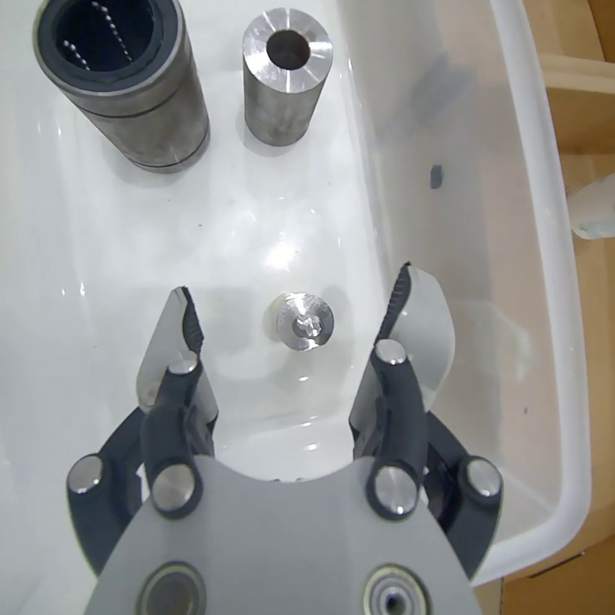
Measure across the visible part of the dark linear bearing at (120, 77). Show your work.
True size: about 4.9 cm
Opposite edges: (84, 114), (184, 16)
Size in pixels = sqrt((184 - 84)^2 + (114 - 16)^2) = 140 px
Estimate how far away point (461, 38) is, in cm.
9.7
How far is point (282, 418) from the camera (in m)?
0.177
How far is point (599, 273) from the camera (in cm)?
20.1
